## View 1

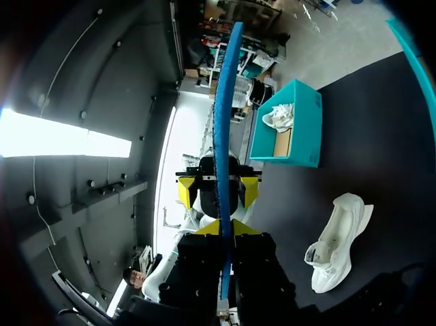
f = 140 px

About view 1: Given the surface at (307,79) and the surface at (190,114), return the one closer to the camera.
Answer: The surface at (307,79) is closest.
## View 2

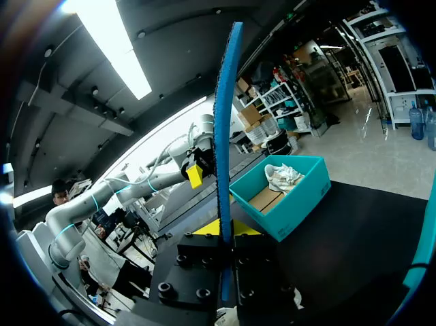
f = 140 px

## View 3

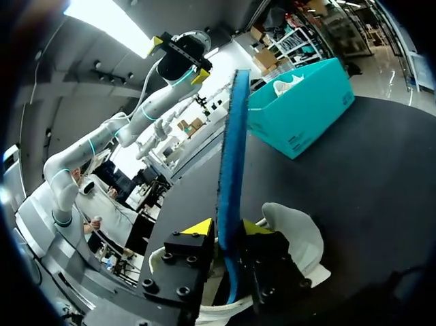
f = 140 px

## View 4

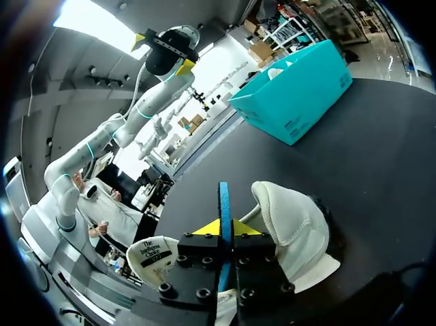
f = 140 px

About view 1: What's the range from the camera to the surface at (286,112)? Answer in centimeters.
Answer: I'd say 52cm.
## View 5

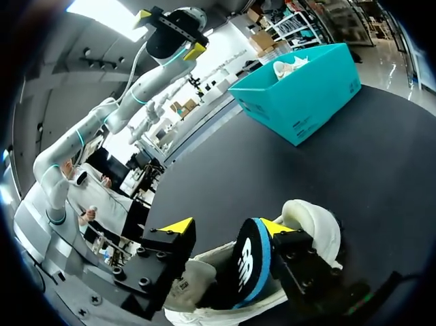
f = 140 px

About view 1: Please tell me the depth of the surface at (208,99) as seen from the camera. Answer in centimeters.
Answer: Roughly 466cm from the viewpoint.
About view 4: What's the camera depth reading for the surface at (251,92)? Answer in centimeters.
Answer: The camera is 55cm from the surface at (251,92).
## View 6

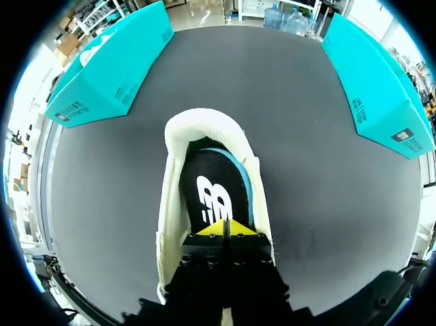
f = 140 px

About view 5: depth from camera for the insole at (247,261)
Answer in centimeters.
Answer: The depth is 8cm.
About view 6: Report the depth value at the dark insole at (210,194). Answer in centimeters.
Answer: Its depth is about 11cm.
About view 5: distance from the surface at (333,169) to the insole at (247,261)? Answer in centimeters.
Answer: Roughly 20cm in a straight line.
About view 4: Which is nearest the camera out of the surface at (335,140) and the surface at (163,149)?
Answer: The nearer one is the surface at (335,140).
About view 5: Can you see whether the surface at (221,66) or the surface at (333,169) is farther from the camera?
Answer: The farther one is the surface at (221,66).
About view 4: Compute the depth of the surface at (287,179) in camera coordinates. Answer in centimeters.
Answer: Estimated at 24cm.
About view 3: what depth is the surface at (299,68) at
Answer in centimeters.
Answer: It's roughly 38cm from the lens.
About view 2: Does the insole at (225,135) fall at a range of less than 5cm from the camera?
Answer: No.
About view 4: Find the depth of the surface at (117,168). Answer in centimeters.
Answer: Maybe 227cm.
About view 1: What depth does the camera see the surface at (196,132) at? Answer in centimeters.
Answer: 466cm or so.
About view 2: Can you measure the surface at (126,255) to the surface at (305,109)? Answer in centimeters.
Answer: Estimated: 621cm.
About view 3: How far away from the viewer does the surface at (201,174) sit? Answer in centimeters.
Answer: About 69cm.
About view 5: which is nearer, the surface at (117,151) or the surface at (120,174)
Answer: The surface at (120,174) is closest.
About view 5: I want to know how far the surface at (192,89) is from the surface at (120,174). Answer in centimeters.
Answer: My estimate is 312cm.
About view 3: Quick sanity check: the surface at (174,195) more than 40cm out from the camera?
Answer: Yes.
